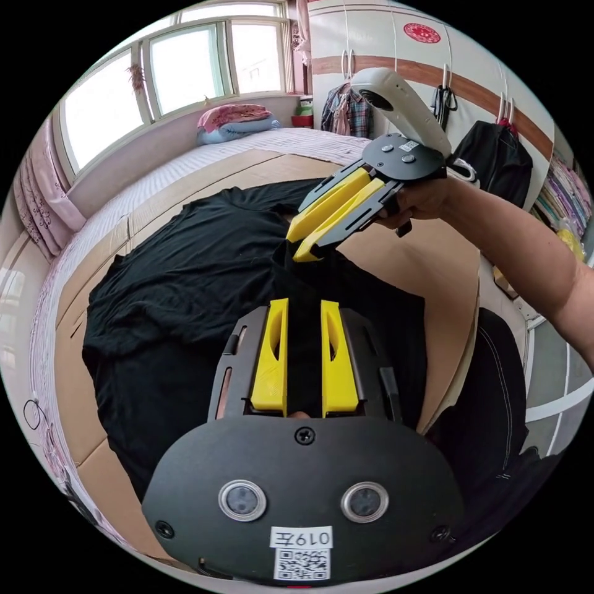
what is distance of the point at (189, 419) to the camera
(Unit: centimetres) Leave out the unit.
18.5

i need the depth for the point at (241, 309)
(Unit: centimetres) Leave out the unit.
26.7

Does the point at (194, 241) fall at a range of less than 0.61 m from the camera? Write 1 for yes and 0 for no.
1

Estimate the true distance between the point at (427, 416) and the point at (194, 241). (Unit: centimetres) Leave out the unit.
57.4

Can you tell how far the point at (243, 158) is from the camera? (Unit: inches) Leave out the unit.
28.0

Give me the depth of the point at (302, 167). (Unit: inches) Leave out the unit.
22.4

